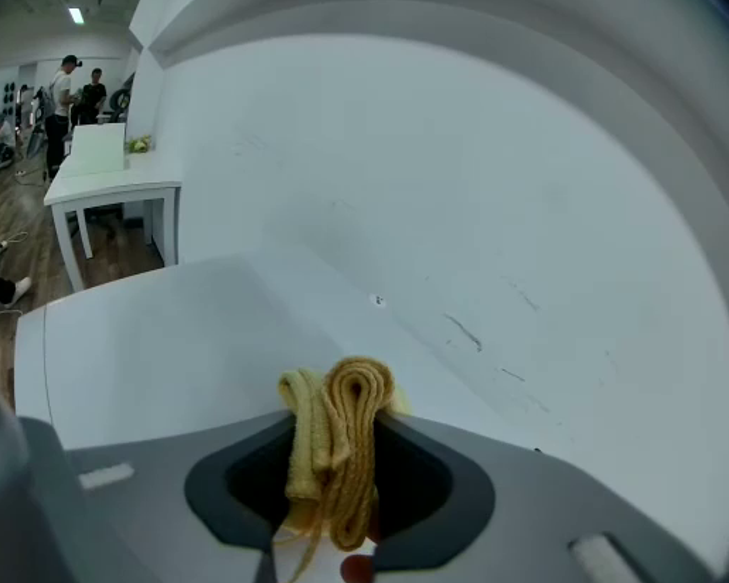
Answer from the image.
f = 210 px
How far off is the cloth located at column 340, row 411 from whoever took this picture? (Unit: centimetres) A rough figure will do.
around 9 centimetres
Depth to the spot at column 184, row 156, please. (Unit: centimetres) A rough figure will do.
around 67 centimetres
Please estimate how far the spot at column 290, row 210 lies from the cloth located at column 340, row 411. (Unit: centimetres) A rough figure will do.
around 44 centimetres
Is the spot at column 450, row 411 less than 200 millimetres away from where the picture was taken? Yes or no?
no
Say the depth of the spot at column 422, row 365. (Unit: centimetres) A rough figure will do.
around 36 centimetres
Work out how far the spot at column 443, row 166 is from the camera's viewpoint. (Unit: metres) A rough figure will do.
around 0.28 metres
